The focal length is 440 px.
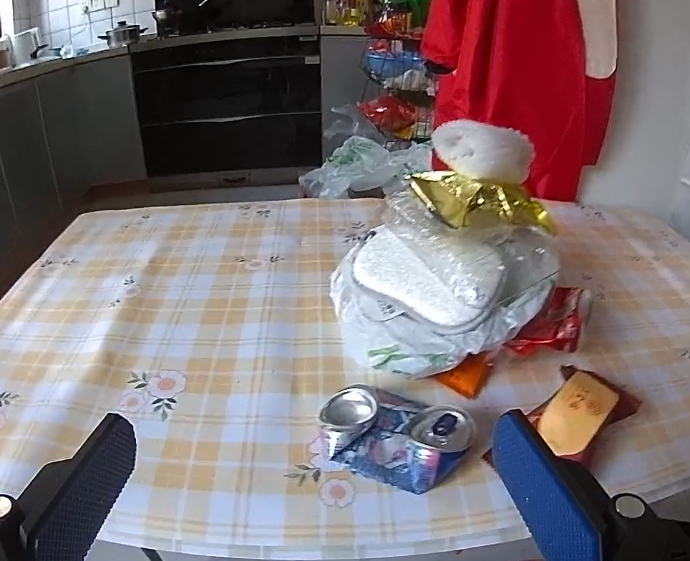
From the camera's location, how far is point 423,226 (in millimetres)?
400

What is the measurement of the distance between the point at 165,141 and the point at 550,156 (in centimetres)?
185.0

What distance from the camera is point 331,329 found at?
1.524 feet

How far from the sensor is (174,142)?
2.008m

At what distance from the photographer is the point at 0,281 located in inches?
47.75

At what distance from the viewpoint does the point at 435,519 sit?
11.13 inches

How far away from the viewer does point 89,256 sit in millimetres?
592

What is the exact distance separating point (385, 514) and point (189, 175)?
211.8 cm

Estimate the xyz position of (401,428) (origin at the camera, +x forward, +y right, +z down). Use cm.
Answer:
(34.5, 4.7, 12.1)

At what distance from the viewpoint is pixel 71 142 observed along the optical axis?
1748 millimetres

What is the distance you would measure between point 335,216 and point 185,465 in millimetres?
480

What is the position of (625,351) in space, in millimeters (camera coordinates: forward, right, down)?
(434, 329, 80)

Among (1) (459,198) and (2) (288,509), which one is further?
(1) (459,198)

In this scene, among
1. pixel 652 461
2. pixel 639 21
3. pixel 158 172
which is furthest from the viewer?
pixel 158 172

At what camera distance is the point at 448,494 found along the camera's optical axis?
30.1 cm

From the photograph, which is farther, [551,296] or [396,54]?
[396,54]

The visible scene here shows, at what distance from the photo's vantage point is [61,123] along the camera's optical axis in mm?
1644

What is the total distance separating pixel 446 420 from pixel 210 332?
0.263 metres

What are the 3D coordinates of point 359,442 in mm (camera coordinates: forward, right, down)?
(332, 13, 127)

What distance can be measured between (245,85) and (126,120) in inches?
24.30

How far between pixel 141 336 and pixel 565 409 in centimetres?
42.0

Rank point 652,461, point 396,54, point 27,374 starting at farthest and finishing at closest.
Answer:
point 396,54, point 27,374, point 652,461

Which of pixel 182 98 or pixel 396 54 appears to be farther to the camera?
pixel 182 98
